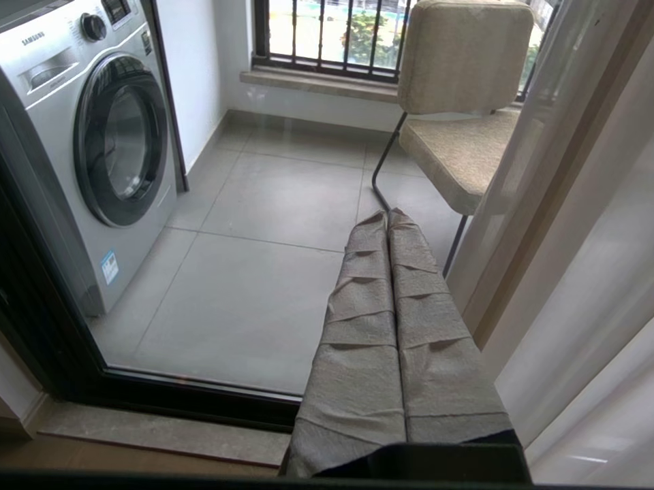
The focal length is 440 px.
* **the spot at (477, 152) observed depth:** 146.8 centimetres
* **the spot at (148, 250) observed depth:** 150.7 centimetres
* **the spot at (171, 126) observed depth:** 152.7 centimetres
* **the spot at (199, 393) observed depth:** 110.0 centimetres
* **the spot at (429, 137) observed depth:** 150.9 centimetres
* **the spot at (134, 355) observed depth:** 127.1 centimetres
